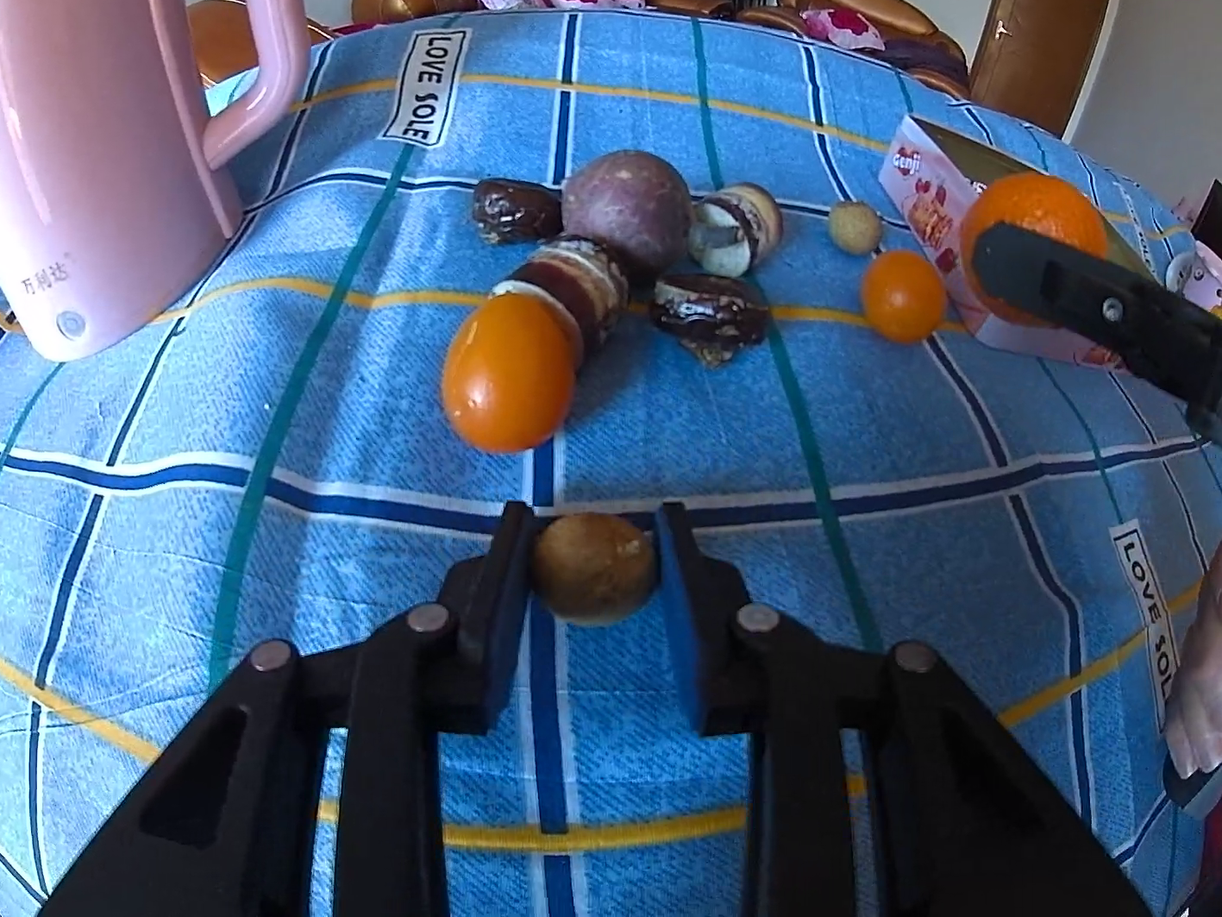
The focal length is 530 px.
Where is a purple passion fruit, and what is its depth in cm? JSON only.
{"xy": [628, 210], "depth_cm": 15.9}
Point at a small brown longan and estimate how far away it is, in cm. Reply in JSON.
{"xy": [596, 579], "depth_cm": 10.0}
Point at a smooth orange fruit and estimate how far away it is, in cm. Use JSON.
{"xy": [510, 374], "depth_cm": 12.7}
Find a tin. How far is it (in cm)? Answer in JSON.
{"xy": [924, 176], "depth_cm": 22.6}
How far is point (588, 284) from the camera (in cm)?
14.7
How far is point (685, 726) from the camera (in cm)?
9.5
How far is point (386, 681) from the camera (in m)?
0.061
